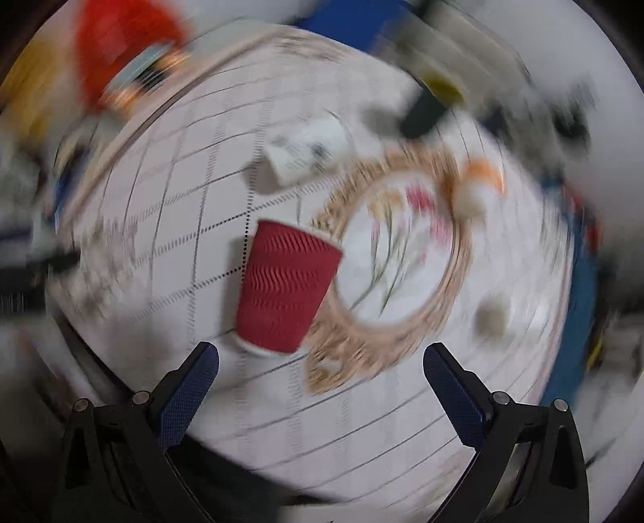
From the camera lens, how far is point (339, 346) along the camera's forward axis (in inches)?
10.64

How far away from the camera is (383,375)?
27.4cm

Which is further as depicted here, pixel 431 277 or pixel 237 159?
pixel 431 277

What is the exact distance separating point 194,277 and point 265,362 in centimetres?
12.2

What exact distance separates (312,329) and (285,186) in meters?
0.169

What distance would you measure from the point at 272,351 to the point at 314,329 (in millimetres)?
70

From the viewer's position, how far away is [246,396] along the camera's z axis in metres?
0.244

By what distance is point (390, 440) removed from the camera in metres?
0.264

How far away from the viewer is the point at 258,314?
0.201m

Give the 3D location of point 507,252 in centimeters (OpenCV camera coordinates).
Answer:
(32.4, -3.5, 33.9)

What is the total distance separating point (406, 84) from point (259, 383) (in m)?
0.548

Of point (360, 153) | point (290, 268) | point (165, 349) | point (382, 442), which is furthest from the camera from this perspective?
point (360, 153)

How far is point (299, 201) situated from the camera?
0.934 feet

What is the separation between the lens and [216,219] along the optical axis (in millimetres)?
265

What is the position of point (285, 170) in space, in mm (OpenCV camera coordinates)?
(-37, -110, 249)

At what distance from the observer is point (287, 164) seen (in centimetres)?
24.4

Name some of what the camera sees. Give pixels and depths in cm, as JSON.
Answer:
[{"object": "cup", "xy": [286, 293], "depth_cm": 20.0}]

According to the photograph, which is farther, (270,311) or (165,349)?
(165,349)
